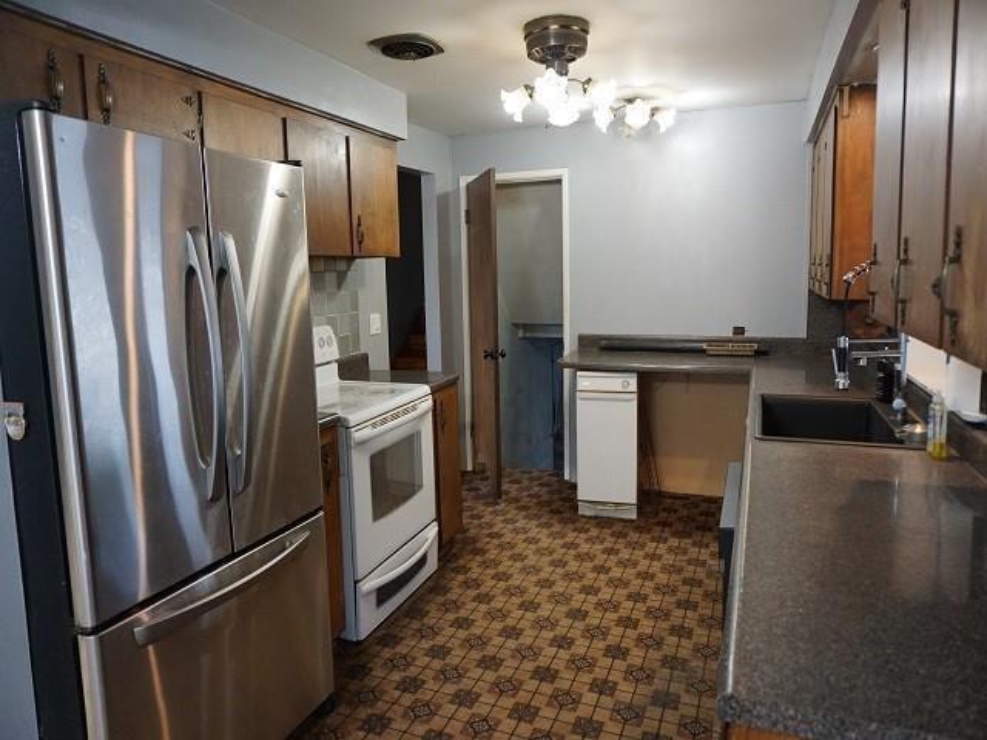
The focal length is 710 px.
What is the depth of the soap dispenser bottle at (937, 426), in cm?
191.4
